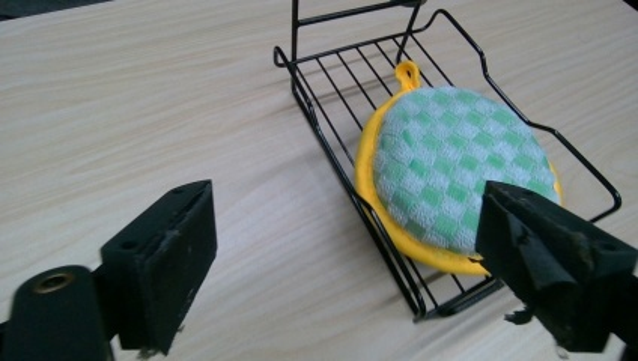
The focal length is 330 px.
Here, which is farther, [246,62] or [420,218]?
[246,62]

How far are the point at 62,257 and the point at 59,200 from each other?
41 mm

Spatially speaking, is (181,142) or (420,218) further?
(181,142)

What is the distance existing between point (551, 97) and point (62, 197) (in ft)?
1.34

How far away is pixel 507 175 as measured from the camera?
17.9 centimetres

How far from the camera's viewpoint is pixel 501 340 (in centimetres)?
19.8

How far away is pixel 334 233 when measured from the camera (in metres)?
0.22

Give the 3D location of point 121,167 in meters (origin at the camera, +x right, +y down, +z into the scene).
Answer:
(-0.139, -0.009, 0.230)

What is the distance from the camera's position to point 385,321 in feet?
0.65

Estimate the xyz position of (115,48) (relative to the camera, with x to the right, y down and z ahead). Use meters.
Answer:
(-0.176, -0.114, 0.282)

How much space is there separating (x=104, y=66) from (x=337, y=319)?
0.894ft

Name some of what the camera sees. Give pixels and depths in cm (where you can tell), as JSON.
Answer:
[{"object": "black wire rack", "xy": [331, 142]}, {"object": "round pot holder", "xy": [459, 173], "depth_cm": 17.6}]

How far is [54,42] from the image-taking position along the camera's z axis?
0.28 metres

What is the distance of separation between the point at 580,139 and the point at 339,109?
21.2 cm

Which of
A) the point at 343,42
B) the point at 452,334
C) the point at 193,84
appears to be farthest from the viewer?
the point at 343,42

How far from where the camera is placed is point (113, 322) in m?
0.06

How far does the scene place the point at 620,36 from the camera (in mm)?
361

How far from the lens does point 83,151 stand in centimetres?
23.3
